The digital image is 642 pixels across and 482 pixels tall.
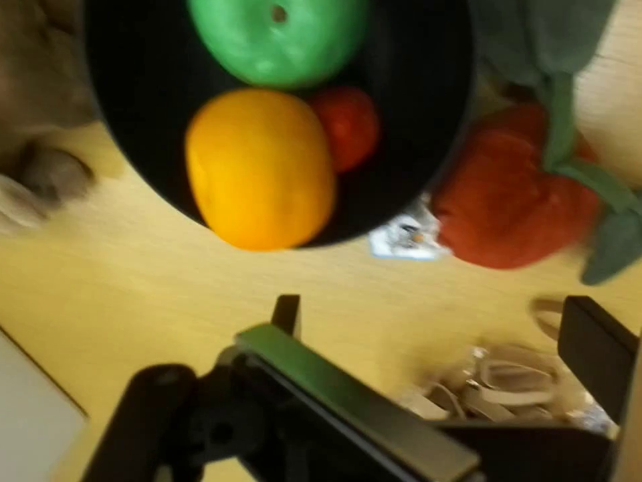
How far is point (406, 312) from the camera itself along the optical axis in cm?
33.9

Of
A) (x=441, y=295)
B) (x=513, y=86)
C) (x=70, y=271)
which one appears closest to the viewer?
(x=513, y=86)

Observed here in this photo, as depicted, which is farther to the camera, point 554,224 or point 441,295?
point 441,295

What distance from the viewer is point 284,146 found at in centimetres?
20.0

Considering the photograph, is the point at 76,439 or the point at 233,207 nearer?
the point at 233,207

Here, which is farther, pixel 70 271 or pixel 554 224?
pixel 70 271

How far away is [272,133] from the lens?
19.9 cm

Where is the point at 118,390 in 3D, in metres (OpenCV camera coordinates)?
(-0.186, 0.137, 0.457)

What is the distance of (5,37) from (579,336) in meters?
0.275

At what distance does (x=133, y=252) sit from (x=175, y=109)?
0.456ft

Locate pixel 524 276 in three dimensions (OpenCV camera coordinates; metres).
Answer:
(0.127, 0.022, 0.302)

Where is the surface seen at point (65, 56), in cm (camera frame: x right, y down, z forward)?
(-13.1, -9.5, 25.8)

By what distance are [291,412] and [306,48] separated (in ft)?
0.487

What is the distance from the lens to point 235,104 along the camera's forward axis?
200mm

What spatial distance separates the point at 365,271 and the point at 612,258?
146mm

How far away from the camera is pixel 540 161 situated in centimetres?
20.3

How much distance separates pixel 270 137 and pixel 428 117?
0.076 metres

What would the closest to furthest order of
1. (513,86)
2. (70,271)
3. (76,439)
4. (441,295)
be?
(513,86), (441,295), (70,271), (76,439)

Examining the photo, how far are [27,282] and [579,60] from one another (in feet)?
1.319

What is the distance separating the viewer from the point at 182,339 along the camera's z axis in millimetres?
400

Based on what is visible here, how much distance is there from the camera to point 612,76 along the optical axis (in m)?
0.234

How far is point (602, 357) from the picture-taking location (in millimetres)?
122

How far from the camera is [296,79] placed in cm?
20.4
